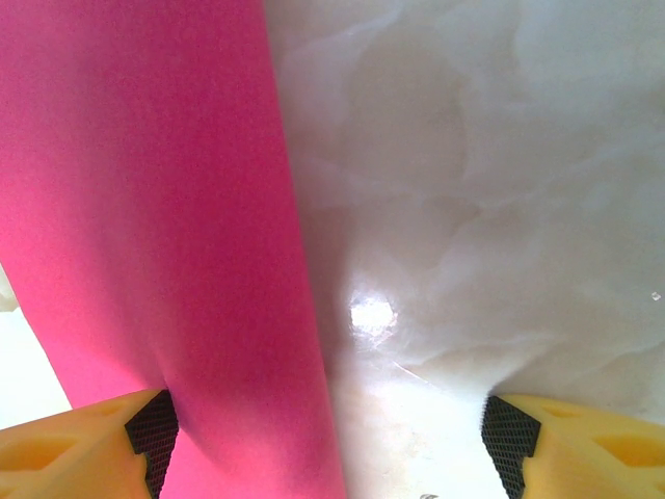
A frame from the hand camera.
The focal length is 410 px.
(1) ok so the surface at [187, 361] and the surface at [628, 169], which one is further away from the camera in this shot
A) the surface at [628, 169] B) the surface at [187, 361]
Solution: B
(2) How far away does the paper at [145, 208] sit from the point where this was shot?
A) 3.7 cm B) 8.0 cm C) 1.7 cm
Solution: B
(3) The surface at [72, 347] is it farther from camera than the surface at [626, 456]?
A) Yes B) No
Solution: A
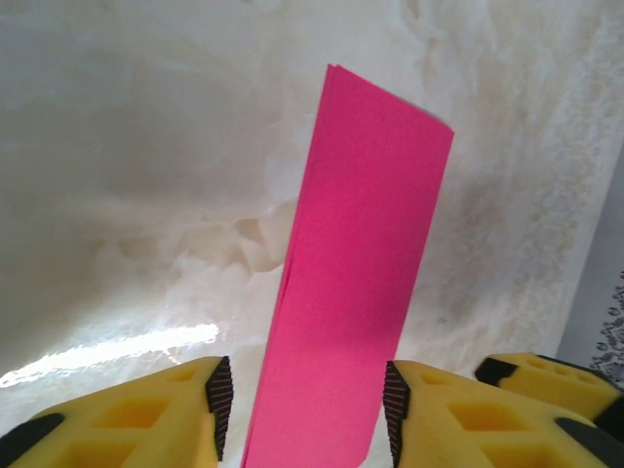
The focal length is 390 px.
(4) ok so the surface at [103, 409] and the paper at [356, 274], which one is further away from the camera in this shot
A) the paper at [356, 274] B) the surface at [103, 409]
Solution: A
(5) How far away does the surface at [436, 142] sit from the point where this was shot?
A) 30.4 cm B) 19.6 cm
Solution: B
(6) The surface at [203, 226] is it farther from camera than the surface at [305, 355]?
A) No B) Yes
Solution: A
